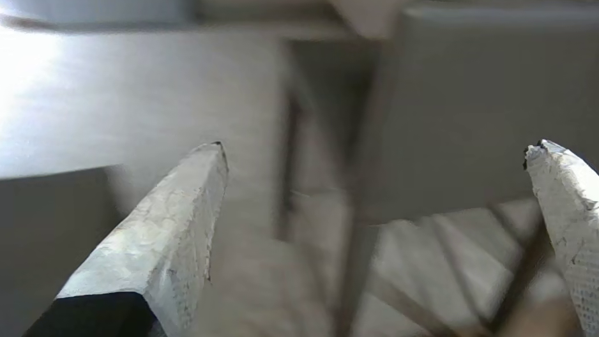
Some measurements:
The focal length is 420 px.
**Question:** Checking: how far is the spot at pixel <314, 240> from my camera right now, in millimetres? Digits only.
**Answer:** 1121

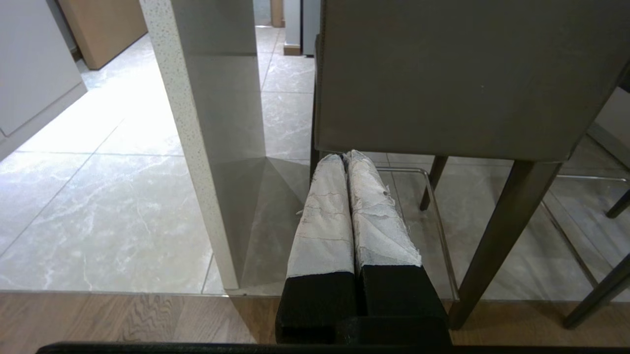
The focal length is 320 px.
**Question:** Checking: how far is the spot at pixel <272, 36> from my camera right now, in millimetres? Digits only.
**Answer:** 2404

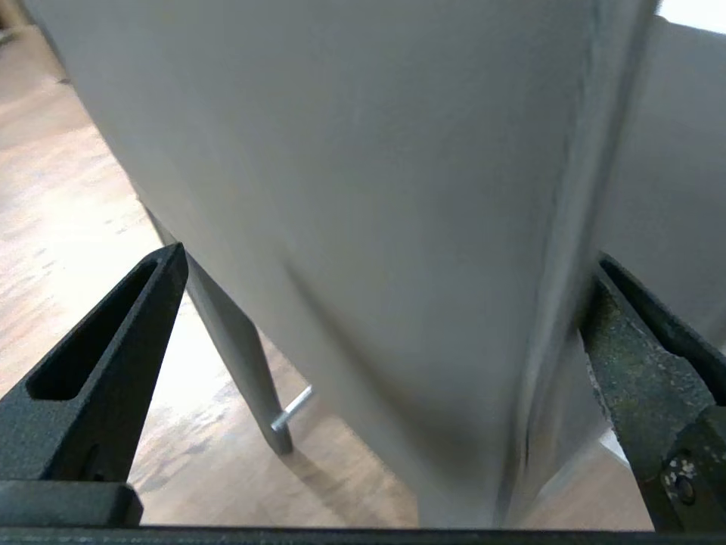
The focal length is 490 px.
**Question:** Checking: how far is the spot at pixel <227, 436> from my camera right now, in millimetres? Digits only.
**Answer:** 813

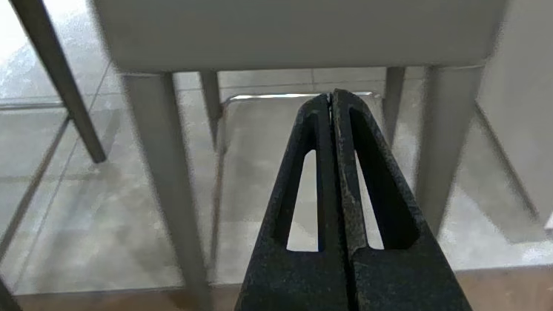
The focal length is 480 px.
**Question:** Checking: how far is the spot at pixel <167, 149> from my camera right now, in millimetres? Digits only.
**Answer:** 550

